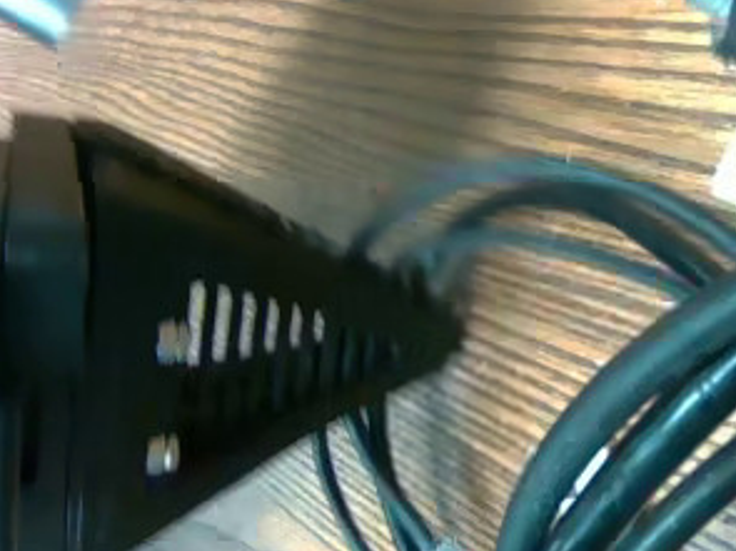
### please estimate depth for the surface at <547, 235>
15.9 centimeters

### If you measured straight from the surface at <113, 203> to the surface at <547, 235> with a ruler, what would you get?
7.9 centimeters

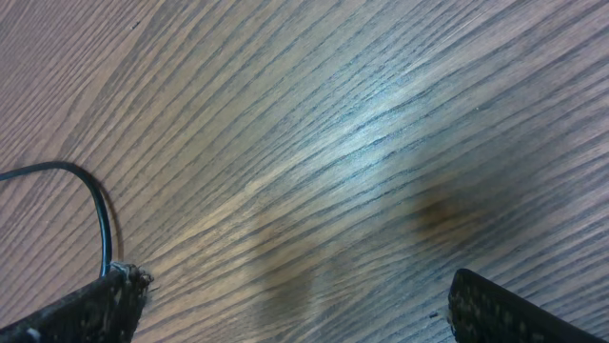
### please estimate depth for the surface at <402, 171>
13.6 centimeters

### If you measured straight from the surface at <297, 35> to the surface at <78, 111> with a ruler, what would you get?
15.8 centimeters

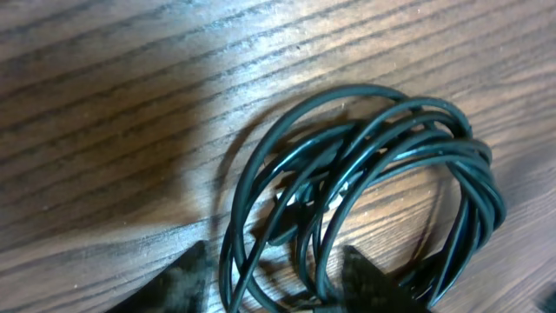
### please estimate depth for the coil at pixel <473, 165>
12.7 centimeters

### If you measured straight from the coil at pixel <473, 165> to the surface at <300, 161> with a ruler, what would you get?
8.3 centimeters

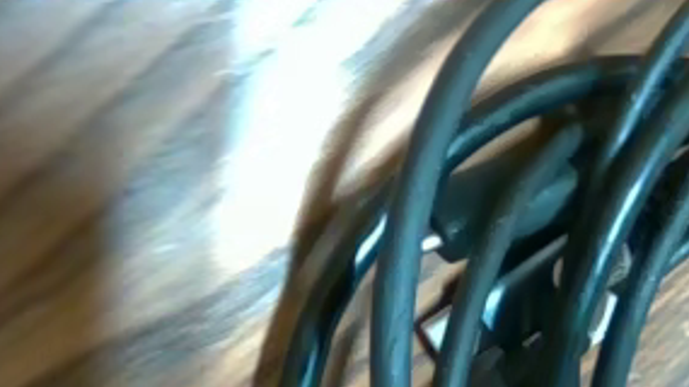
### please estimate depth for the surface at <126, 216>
8.9 centimeters

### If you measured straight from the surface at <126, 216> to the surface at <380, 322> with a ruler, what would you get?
3.0 centimeters

